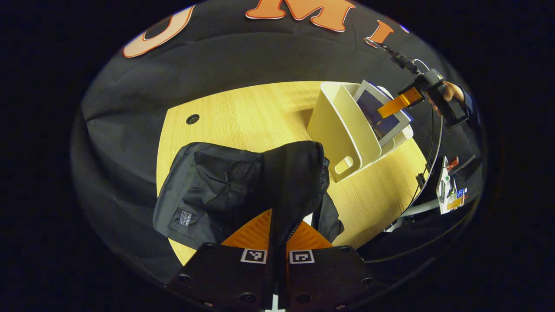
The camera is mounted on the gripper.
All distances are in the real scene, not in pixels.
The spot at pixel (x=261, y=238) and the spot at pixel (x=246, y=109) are 496 millimetres apart.
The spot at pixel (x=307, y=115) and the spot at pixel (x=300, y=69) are 280 millimetres apart.
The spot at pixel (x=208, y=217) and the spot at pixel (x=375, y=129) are 483 millimetres apart.
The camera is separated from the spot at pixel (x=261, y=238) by 88 millimetres.
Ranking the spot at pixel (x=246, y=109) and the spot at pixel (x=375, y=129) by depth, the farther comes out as the spot at pixel (x=246, y=109).
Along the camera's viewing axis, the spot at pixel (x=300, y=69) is 496 millimetres out.
